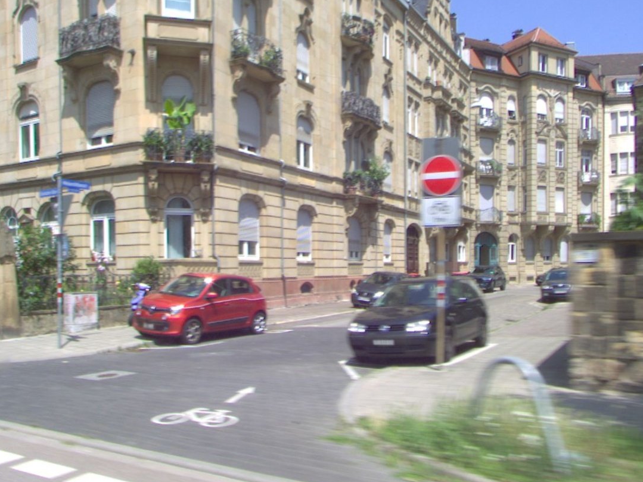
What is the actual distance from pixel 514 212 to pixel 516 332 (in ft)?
118

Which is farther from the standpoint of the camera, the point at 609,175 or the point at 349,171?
the point at 609,175

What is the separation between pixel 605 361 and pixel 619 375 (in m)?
0.22

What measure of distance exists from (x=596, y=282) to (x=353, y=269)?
21841 mm

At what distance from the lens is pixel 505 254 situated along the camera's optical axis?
161 feet

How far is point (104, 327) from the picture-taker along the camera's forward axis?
51.0 feet

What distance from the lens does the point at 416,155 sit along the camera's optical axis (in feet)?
121

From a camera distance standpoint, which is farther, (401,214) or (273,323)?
(401,214)

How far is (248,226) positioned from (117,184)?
484 cm

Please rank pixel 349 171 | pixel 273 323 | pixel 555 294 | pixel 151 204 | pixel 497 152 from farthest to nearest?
pixel 497 152 → pixel 349 171 → pixel 555 294 → pixel 151 204 → pixel 273 323

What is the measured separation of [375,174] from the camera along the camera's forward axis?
97.1 feet

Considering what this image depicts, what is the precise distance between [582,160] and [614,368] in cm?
5511

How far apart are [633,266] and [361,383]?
374cm

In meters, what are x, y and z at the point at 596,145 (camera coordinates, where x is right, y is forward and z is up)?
(24.73, 54.67, 8.27)

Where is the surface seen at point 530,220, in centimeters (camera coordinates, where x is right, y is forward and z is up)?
(1717, 4913, 160)

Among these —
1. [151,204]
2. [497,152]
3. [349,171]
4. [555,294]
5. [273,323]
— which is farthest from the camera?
[497,152]

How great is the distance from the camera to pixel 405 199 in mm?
34992

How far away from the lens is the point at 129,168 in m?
19.1

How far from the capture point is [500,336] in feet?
48.2

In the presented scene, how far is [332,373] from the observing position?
9398mm

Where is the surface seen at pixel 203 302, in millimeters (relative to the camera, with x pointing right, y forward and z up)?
(-2777, 13568, -1403)

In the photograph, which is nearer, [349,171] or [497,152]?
[349,171]

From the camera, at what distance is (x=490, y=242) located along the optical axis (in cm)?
4889
